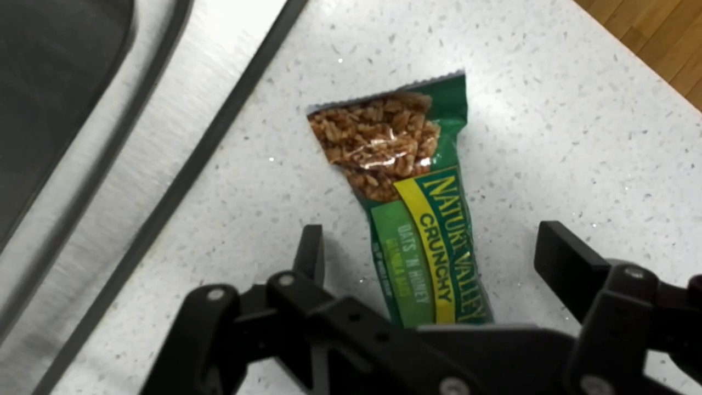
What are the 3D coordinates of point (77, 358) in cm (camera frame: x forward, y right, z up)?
(18.1, -12.5, -7.5)

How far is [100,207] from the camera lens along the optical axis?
16.6 cm

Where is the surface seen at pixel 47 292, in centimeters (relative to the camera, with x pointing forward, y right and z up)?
(17.1, -13.1, -4.3)

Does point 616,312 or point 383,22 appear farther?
point 383,22

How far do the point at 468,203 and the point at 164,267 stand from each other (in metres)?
0.135

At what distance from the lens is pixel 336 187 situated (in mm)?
171

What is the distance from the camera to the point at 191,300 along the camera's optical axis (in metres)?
0.104

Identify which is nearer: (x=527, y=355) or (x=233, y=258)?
(x=527, y=355)

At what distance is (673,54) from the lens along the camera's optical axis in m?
0.960

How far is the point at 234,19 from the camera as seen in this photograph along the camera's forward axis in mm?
155

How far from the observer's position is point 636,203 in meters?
0.176

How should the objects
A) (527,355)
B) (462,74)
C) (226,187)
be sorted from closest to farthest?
(527,355) → (462,74) → (226,187)

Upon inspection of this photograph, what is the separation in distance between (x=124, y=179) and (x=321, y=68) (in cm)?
9.3

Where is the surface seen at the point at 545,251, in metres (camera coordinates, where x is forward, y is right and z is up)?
(0.154, 0.074, -0.023)

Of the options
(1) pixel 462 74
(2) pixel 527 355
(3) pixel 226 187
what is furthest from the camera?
(3) pixel 226 187

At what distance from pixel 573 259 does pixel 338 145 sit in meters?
0.091

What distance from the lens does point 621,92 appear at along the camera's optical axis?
0.549ft

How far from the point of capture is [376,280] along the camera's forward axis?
0.586 ft

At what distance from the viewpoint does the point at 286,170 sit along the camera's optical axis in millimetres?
169

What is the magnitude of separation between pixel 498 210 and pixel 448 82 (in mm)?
62

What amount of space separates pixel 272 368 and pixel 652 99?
0.669 feet

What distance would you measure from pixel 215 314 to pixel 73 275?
0.112 m
